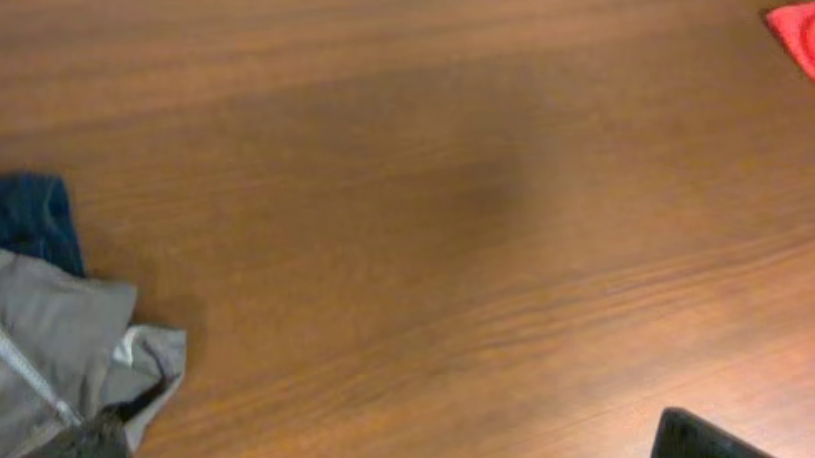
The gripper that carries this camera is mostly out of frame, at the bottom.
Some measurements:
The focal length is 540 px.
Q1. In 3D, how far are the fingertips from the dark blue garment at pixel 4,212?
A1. Approximately 16 inches.

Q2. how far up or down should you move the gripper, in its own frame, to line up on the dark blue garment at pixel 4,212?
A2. Down 3 inches.

